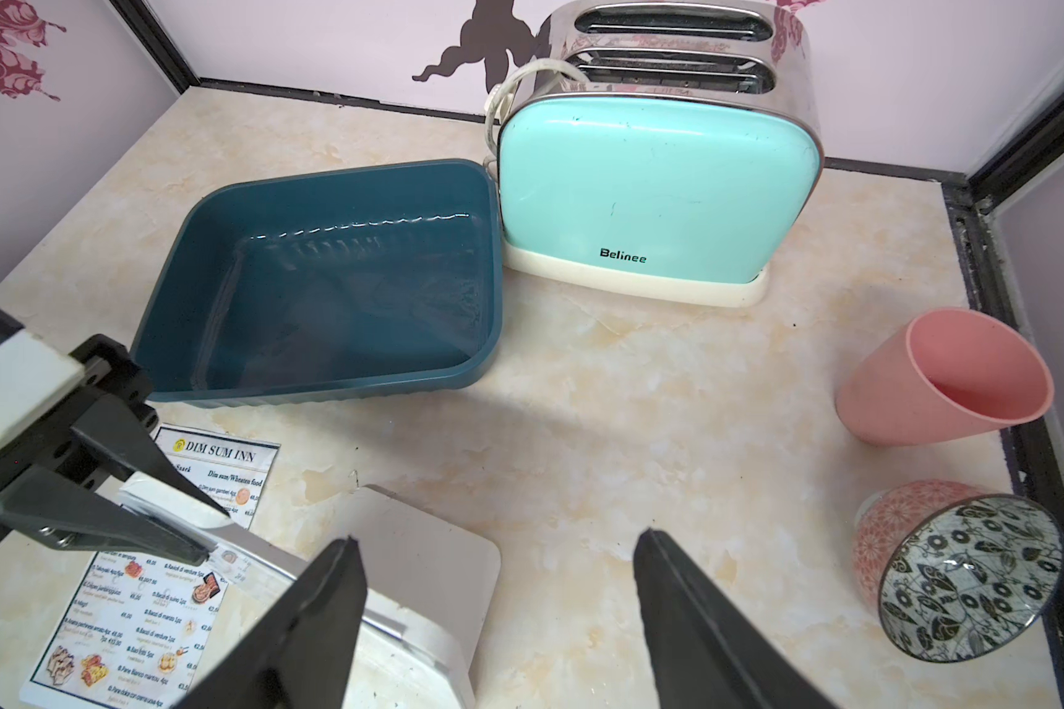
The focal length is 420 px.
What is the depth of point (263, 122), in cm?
67.2
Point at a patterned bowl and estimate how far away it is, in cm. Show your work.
Position in the image: (956, 552)
Edges: (944, 662), (967, 485)
Apparent span = sqrt((967 - 944)**2 + (662 - 485)**2) = 178 px
True span ~ 11.7 cm
Depth = focal length * true span / apparent span = 420 * 11.7 / 178 = 27.6 cm
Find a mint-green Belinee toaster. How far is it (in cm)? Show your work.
Position in the image: (659, 166)
Edges: (500, 134), (822, 161)
Apparent span = sqrt((822 - 500)**2 + (161 - 134)**2) = 323 px
True span ~ 23.6 cm
Depth = focal length * true span / apparent span = 420 * 23.6 / 323 = 30.7 cm
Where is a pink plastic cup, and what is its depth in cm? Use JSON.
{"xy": [956, 377], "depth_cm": 31.7}
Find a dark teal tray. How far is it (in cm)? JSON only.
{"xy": [330, 284], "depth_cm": 49.6}
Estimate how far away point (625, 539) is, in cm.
34.6
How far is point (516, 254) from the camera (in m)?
0.45
